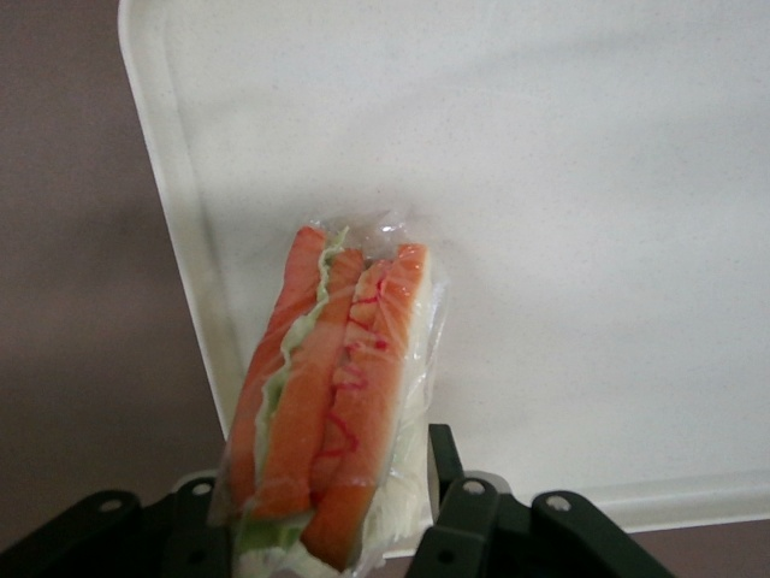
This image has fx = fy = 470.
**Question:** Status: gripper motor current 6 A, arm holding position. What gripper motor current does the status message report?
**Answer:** 6 A

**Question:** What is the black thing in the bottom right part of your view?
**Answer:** A gripper finger

**Question:** How big is the gap between the gripper tips and the wrapped sandwich at pixel <337, 397>, in centimetres?
**Answer:** roughly 5 cm

**Question:** Is it a move to the right to line the TCP up with the cream tray at pixel <603, 182>? True or false?
**Answer:** true

**Question:** How far must the jaws travel forward to reach the level of the cream tray at pixel <603, 182>, in centimetres?
**Answer:** roughly 4 cm

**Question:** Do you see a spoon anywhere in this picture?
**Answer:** No, there is no spoon in view.

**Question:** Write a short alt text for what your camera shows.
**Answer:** A gripper's two black fingers sit around a plastic-wrapped food item at the edge of a pale tray.

